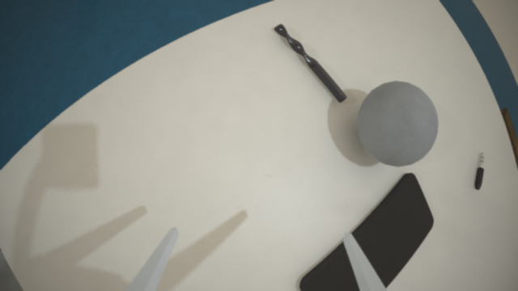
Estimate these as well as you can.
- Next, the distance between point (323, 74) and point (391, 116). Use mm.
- around 69 mm
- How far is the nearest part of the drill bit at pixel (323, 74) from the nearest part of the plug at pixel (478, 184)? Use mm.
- around 253 mm
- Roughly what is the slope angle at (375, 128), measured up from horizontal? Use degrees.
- around 79 deg
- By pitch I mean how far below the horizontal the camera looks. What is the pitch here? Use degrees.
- around 73 deg
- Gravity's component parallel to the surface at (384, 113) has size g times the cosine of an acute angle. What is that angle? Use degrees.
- around 27 deg
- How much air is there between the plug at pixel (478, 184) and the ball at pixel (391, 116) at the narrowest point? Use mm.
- around 186 mm
